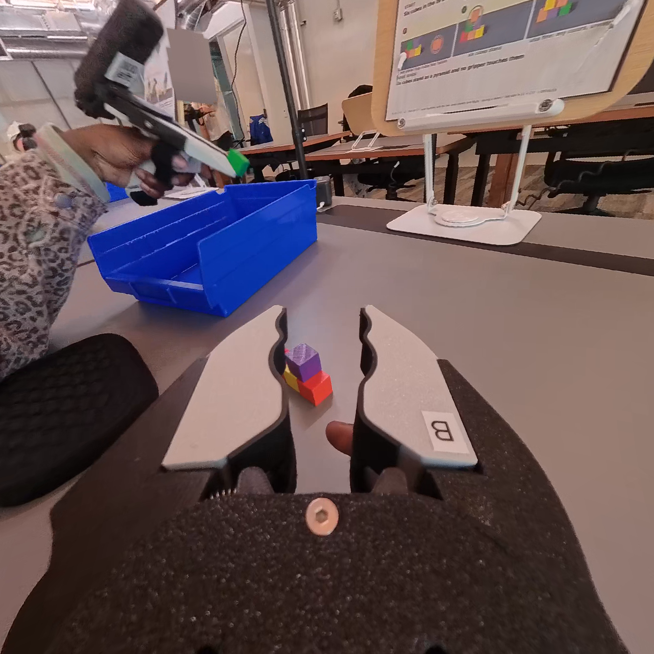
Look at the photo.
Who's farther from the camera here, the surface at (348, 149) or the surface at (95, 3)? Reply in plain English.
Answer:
The farther one is the surface at (95, 3).
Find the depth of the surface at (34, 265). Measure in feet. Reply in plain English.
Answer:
Approximately 0.9 feet.
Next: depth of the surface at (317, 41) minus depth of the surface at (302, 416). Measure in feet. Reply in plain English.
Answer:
14.2 feet farther.
